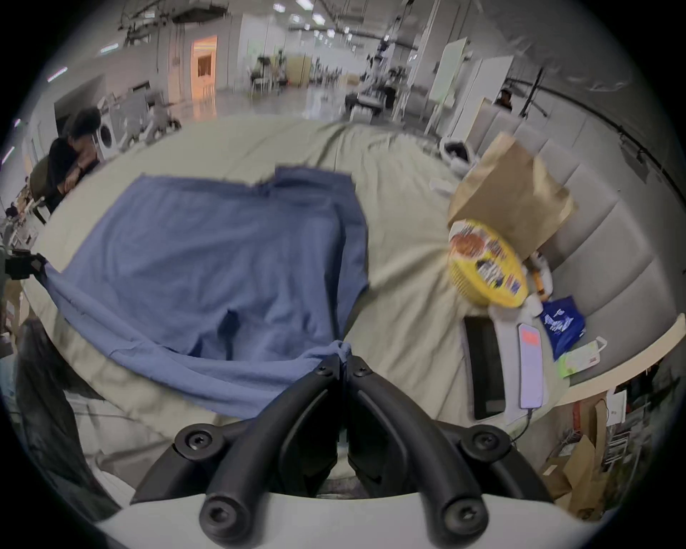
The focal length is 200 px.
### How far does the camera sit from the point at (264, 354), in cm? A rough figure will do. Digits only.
20

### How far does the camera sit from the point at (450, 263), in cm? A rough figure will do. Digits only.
34

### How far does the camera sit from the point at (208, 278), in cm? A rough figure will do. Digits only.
24

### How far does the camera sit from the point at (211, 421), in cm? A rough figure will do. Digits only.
15

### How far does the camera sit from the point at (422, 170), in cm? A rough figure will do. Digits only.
56

